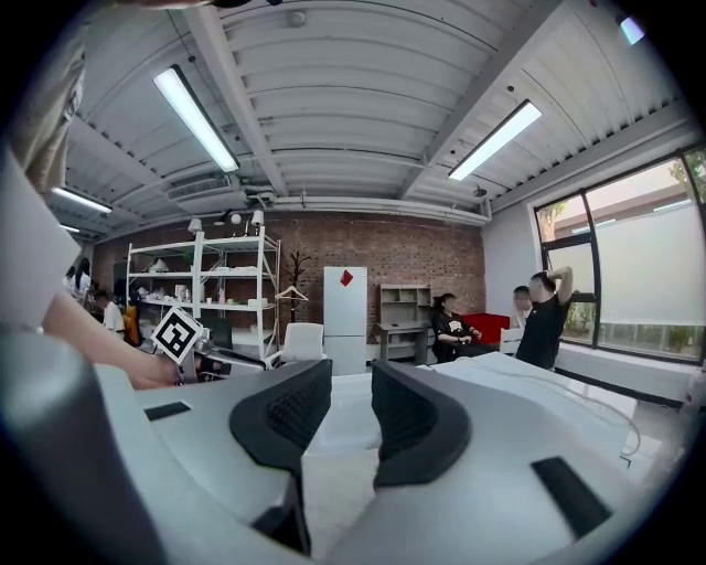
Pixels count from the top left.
depth of point (342, 257)
[A] 8.8 ft
[B] 4.2 ft
[C] 18.6 ft
[D] 39.4 ft

A

Could you estimate how far point (206, 192) is from the camera?
[A] 11.4 ft
[B] 39.5 ft
[C] 6.1 ft
[D] 21.2 ft

C

What's the camera depth reading for point (354, 142)?
[A] 8.6 ft
[B] 5.4 ft
[C] 3.4 ft

B

the depth at point (378, 162)?
[A] 6.5 ft
[B] 4.3 ft

A

Please tell me the depth of point (356, 312) as seen from the camera.
[A] 6.6 ft
[B] 69.4 ft
[C] 31.7 ft
[D] 14.5 ft

A

Measure point (279, 173) to point (206, 192), straight line.
[A] 0.8 ft
[B] 2.2 ft
[C] 3.9 ft
[D] 1.3 ft

C

What's the range from the camera to point (380, 275)?
[A] 6.0 ft
[B] 8.9 ft

B

